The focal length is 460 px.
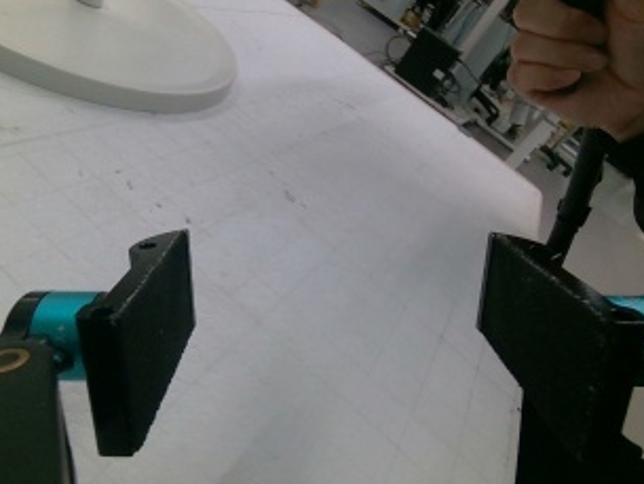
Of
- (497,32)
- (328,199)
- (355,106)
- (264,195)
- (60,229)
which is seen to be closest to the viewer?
(60,229)

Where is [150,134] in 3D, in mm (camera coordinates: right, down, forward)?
(-91, -57, 238)

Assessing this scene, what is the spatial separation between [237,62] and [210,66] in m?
0.036

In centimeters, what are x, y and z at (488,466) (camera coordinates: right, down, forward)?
(6.9, 9.4, 19.5)

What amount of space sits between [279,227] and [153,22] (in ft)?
0.633

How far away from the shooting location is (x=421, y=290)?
266mm

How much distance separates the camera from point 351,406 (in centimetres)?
17.9

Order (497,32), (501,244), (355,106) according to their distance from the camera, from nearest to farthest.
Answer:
(501,244), (355,106), (497,32)

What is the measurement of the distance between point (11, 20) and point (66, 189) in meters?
0.118

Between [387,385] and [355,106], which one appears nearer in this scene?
[387,385]

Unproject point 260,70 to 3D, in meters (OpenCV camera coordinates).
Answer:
(-0.053, -0.145, 0.387)

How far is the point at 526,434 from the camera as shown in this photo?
0.220 m

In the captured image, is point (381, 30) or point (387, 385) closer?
point (387, 385)

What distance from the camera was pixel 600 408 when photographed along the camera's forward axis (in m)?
0.075

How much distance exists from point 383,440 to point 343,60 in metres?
0.478

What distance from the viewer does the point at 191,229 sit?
202 mm

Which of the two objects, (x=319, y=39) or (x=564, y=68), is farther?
(x=319, y=39)

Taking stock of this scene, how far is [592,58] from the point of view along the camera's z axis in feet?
0.945

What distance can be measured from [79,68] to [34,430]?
0.226 m

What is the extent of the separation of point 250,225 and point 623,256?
3.589 m

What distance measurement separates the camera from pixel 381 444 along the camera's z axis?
173 millimetres

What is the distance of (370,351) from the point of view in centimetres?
20.7

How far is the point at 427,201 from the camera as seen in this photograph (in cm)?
36.6
